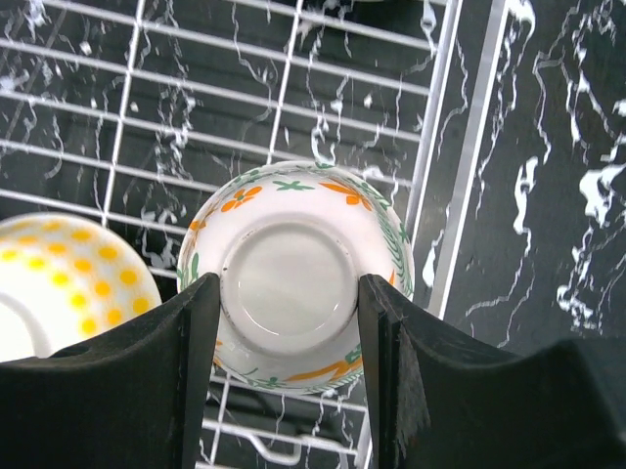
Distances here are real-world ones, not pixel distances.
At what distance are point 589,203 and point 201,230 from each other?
0.26 metres

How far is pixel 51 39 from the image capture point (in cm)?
24.9

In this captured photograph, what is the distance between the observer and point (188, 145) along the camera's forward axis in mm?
255

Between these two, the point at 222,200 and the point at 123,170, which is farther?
the point at 123,170

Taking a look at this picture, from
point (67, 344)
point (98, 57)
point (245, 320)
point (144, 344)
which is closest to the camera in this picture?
point (144, 344)

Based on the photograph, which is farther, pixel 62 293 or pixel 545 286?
pixel 545 286

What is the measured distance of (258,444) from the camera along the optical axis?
0.27 metres

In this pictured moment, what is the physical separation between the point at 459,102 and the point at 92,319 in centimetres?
25.4

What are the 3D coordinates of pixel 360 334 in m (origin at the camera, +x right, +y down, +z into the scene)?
(0.018, 0.037, 0.148)

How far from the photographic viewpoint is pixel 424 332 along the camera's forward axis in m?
0.09

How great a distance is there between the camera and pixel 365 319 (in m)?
0.14

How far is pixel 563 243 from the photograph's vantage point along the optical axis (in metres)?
0.27

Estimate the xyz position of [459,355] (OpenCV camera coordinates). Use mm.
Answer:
(26, 21, 68)

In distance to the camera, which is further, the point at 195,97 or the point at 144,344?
the point at 195,97

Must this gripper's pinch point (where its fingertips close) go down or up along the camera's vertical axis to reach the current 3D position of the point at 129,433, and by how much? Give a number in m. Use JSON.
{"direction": "down", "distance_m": 0.018}

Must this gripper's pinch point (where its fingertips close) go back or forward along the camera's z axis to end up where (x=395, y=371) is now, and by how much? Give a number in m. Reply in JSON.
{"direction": "back", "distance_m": 0.055}

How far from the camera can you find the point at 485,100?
0.859 ft

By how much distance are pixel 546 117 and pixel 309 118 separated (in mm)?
164

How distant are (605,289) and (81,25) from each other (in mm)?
402

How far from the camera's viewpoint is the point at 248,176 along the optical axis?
0.17 meters

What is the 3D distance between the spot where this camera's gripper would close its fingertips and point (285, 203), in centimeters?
3.1

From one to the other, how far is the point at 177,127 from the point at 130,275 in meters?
0.11

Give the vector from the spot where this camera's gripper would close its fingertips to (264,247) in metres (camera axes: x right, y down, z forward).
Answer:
(-0.011, -0.013, 0.000)

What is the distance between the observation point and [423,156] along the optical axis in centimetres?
26.3

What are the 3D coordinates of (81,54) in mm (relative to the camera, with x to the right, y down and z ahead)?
(-152, -121, 250)

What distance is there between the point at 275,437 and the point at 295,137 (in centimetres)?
20.8

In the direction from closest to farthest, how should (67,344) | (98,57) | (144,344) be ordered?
(144,344)
(67,344)
(98,57)
